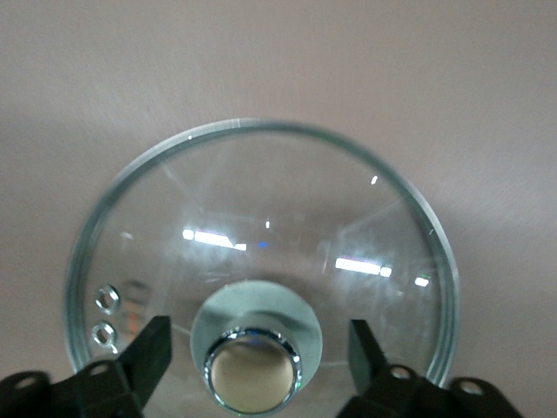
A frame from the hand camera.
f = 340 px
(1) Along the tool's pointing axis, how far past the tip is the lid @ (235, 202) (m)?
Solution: roughly 0.049 m
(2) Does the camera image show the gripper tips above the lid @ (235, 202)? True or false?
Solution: false
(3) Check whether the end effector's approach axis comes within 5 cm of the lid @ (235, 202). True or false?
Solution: false
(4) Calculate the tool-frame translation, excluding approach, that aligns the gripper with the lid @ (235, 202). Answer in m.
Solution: left 0.018 m / up 0.064 m
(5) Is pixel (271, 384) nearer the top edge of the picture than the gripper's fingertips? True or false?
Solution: false
